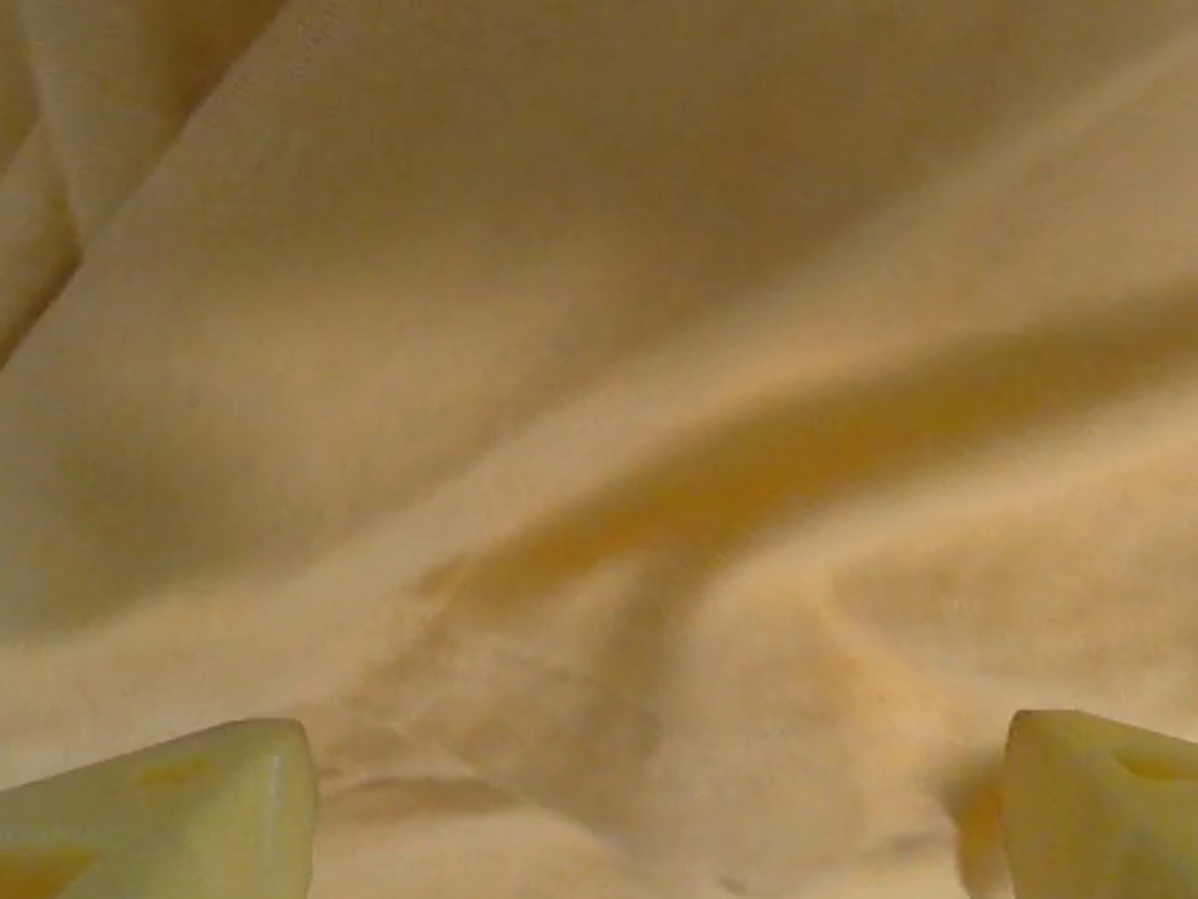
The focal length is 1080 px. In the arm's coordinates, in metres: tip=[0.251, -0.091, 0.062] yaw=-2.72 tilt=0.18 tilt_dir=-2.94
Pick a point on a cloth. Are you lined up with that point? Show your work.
Cloth: at (640, 272)
Spot straight below the gripper: (598, 535)
Offset right in the image ≈ 0.004 m
Offset up in the image ≈ 0.034 m
Image right, in the arm's axes = (cos(yaw), sin(yaw)) = (cos(-2.72), sin(-2.72)) = (-0.912, -0.409)
Image up, in the arm's axes = (-sin(yaw), cos(yaw)) = (0.409, -0.912)
Move = offset right * image right + offset up * image up = 0.004 * (-0.912, -0.409) + 0.034 * (0.409, -0.912) = (0.010, -0.033) m
Target = tip + move = (0.251, -0.091) + (0.010, -0.033) = (0.261, -0.124) m
Distance to move = sqrt(0.010^2 + (-0.033)^2) = 0.034 m
Lined up (within 0.02 m)? 0.034 >= 0.02, so no
